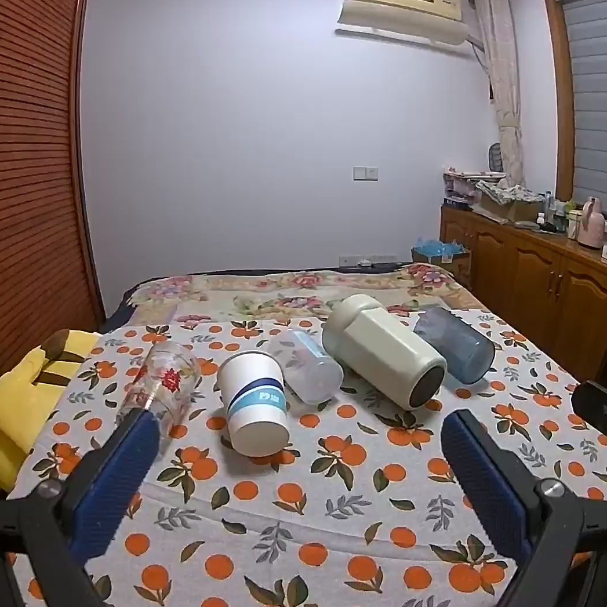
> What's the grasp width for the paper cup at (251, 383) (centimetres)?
The paper cup at (251, 383): about 5.5 centimetres.
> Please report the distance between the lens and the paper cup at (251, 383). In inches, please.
Close to 12.3 inches.
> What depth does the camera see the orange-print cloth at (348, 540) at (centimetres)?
Roughly 22.3 centimetres from the viewpoint.
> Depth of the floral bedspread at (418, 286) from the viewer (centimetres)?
Approximately 144.3 centimetres.
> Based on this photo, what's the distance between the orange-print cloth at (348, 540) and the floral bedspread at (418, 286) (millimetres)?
Estimated: 1332 millimetres.
